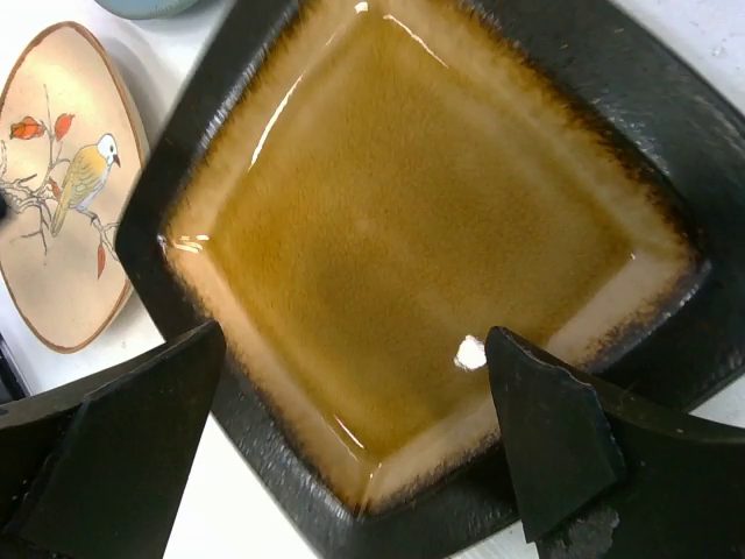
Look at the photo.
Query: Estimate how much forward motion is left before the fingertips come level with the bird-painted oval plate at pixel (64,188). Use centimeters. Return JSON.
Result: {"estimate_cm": 16.3}
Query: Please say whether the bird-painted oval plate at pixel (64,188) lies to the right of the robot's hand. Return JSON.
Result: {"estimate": false}
